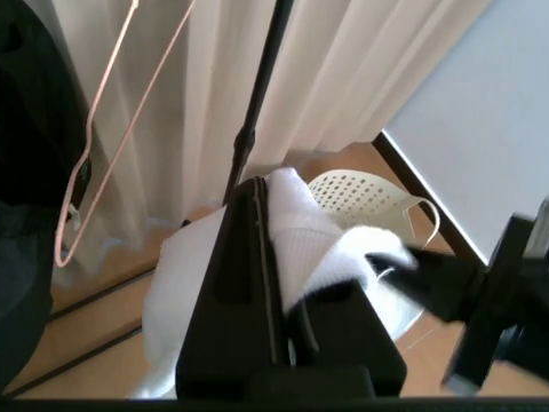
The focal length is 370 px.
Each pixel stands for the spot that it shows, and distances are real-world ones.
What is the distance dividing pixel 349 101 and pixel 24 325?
3.794 ft

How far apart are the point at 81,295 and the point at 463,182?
1465 mm

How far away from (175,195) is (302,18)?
64.1cm

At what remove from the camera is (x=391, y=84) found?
1349mm

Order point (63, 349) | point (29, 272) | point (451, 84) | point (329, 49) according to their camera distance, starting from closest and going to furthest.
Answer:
point (29, 272) < point (329, 49) < point (63, 349) < point (451, 84)

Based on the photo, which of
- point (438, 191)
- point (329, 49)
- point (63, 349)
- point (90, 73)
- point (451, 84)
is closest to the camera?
point (90, 73)

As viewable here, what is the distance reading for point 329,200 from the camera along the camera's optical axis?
1.471m

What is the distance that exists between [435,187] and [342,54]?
853 millimetres

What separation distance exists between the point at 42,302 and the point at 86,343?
29.59 inches

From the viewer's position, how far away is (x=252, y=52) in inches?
31.77

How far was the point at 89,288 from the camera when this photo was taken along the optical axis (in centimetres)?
124.8

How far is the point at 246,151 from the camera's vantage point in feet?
2.181

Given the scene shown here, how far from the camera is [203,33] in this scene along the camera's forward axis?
0.649 meters

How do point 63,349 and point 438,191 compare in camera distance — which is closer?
point 63,349

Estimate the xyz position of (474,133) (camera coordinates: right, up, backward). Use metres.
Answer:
(0.700, 0.257, -1.383)

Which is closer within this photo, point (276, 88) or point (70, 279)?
point (276, 88)

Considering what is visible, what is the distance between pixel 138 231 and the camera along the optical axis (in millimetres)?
1240

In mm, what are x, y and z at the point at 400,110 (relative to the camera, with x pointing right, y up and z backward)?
(525, 401, -1618)

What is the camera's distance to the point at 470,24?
122.8cm

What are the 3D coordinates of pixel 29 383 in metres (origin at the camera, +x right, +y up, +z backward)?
(-0.752, -0.548, -1.077)

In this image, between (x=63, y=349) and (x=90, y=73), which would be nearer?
(x=90, y=73)

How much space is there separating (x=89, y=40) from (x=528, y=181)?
134.6 centimetres

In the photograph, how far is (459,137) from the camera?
4.720 ft
